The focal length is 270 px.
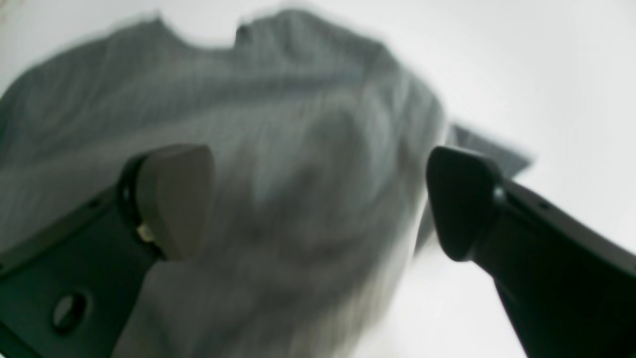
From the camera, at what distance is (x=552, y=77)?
30.8 centimetres

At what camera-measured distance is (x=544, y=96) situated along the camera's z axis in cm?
30.0
